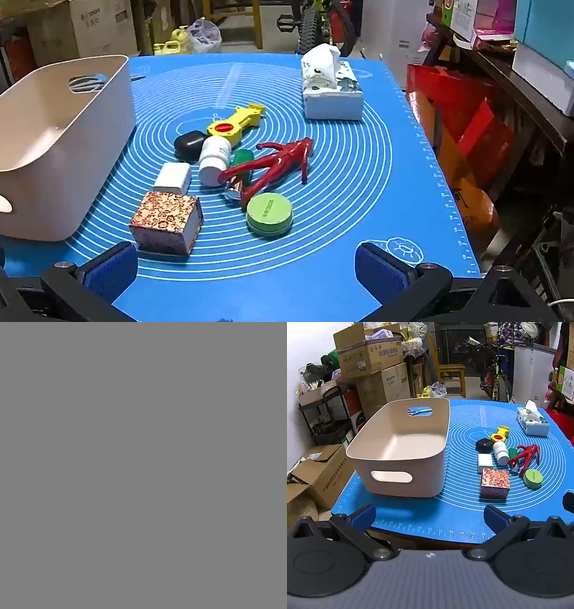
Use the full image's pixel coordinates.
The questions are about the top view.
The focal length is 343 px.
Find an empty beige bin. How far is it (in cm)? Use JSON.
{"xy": [39, 194], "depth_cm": 28.9}
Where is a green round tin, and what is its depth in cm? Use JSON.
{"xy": [269, 214], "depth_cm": 34.7}
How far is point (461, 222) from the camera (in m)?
0.34
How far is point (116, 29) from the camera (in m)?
1.21
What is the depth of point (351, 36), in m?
1.68
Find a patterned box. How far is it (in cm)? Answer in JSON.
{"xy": [167, 224], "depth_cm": 31.4}
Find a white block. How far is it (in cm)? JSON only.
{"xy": [172, 178], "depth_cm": 39.2}
